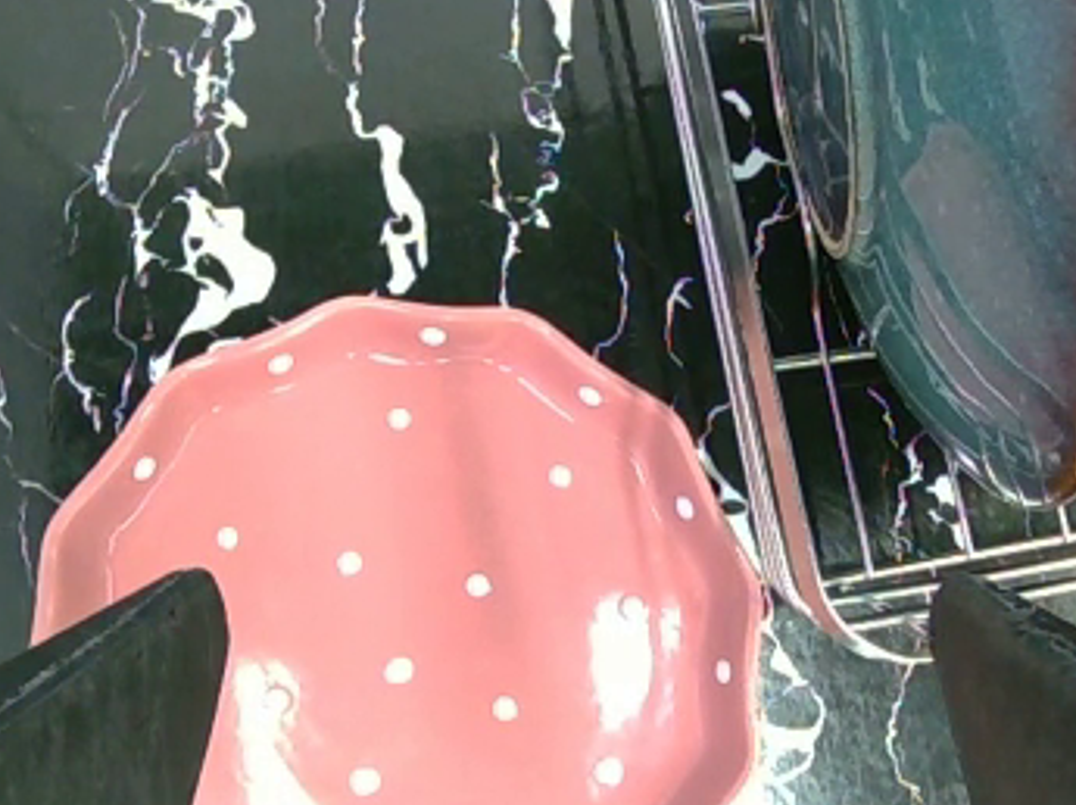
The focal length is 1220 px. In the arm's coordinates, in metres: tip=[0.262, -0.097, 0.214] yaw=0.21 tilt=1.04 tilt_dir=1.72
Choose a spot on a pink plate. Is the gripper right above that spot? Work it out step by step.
Pink plate: pixel (478, 759)
Spot straight below the gripper: (518, 629)
Offset right in the picture ≈ -0.011 m
Offset up in the picture ≈ -0.036 m
Picture right, in the arm's axes = (cos(yaw), sin(yaw)) = (cos(0.21), sin(0.21)) = (0.978, 0.208)
Picture up, in the arm's axes = (-sin(yaw), cos(yaw)) = (-0.208, 0.978)
Move = offset right × picture right + offset up × picture up = -0.011 × (0.978, 0.208) + (-0.036) × (-0.208, 0.978) = (-0.003, -0.037) m
New position = tip + move = (0.262, -0.097) + (-0.003, -0.037) = (0.259, -0.134) m
Distance to move = √((-0.003)² + (-0.037)²) = 0.037 m
Lined up (within 0.02 m)? 0.037 ≥ 0.02, so no
